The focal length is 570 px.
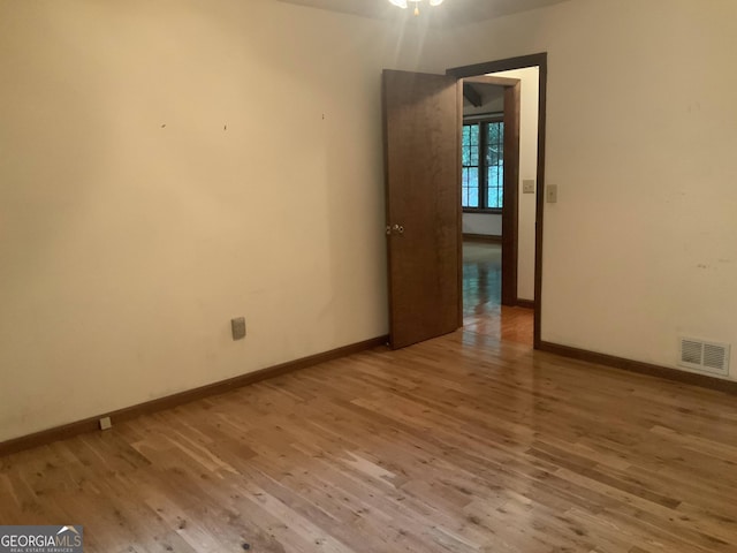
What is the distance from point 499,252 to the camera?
889cm

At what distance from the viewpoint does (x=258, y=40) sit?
3.45m

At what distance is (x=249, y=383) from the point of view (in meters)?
3.67

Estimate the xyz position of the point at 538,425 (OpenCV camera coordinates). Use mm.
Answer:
(879, 772, 2953)

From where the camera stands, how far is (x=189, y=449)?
9.27ft

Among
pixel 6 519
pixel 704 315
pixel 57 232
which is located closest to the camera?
pixel 6 519

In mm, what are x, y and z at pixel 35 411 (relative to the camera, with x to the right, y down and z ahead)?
(-1676, 680, 2869)

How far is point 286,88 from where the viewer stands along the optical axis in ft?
11.9

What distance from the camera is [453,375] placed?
3.71 m

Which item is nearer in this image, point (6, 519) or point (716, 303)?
point (6, 519)

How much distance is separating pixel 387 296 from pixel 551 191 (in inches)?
55.8

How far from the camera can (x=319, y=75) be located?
378 cm

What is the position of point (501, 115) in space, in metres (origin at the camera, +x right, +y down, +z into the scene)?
(2.21, -2.67, 9.48)

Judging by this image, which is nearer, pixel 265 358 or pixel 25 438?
pixel 25 438

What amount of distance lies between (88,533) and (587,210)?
3308 millimetres

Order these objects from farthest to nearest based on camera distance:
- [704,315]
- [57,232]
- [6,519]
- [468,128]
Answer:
[468,128] > [704,315] > [57,232] > [6,519]

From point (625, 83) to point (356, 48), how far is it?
177 centimetres

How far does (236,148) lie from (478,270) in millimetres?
4711

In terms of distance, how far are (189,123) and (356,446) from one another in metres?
1.98

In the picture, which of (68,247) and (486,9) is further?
(486,9)

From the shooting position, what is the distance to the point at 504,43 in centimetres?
401

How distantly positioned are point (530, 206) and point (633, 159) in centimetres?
181

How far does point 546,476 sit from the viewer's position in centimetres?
246
